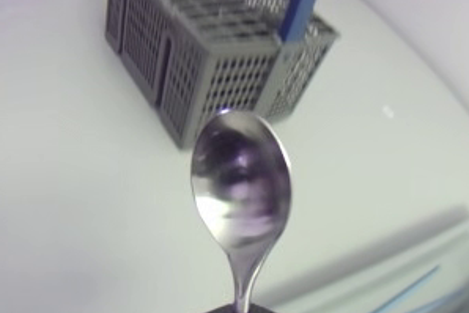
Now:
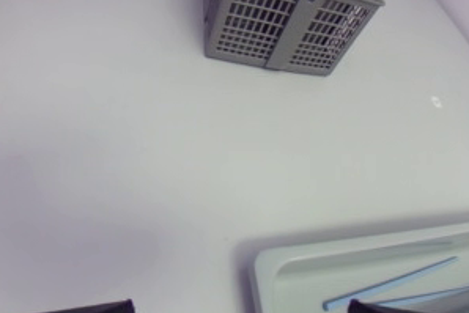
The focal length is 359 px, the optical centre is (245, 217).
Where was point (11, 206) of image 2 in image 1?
[4, 309]
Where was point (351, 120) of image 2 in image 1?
[317, 154]
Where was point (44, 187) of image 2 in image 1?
[33, 284]
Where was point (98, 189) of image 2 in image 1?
[88, 277]
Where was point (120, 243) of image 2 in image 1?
out of view
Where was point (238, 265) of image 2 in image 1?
out of view
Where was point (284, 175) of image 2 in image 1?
hidden
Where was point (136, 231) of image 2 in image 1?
out of view
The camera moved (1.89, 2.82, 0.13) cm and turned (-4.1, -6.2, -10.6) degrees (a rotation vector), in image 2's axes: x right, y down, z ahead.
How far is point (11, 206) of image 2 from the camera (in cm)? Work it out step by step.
In image 1: (4, 309)
Lens distortion: too large to triangulate
Estimated depth ≈ 23.1 cm
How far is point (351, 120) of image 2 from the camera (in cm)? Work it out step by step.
In image 1: (317, 154)
Lens distortion: too large to triangulate
Estimated depth ≈ 36.2 cm
